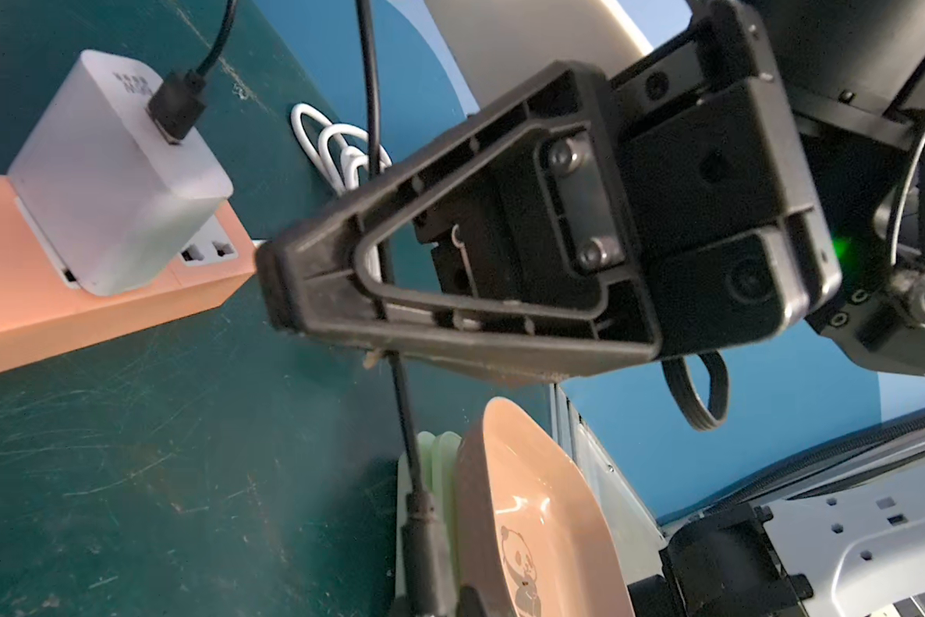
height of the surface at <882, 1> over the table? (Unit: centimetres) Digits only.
24.9

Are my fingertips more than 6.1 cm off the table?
Yep.

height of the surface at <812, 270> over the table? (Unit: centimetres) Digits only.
19.8

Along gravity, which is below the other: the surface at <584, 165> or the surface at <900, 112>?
surface at <584, 165>

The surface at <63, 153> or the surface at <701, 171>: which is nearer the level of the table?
surface at <63, 153>

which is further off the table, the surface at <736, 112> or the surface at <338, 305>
surface at <736, 112>

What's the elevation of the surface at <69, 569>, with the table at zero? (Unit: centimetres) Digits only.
0.0

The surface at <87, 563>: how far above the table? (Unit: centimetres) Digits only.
0.0

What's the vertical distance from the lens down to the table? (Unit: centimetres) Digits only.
17.6

